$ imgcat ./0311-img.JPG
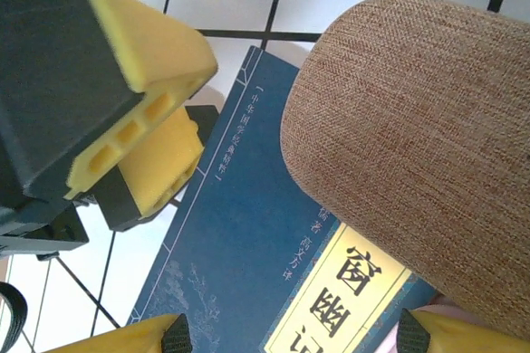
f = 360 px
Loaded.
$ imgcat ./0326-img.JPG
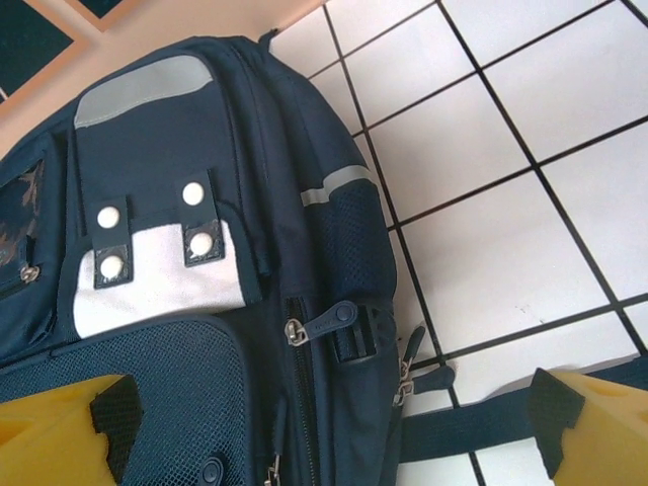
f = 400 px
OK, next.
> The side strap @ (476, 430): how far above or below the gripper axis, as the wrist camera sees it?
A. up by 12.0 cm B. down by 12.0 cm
B. down by 12.0 cm
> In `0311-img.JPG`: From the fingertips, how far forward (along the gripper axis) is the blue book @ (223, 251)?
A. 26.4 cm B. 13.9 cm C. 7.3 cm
C. 7.3 cm
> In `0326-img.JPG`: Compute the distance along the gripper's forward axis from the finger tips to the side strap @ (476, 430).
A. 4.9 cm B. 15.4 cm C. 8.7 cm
C. 8.7 cm
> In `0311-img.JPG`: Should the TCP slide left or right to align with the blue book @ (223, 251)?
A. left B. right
A. left
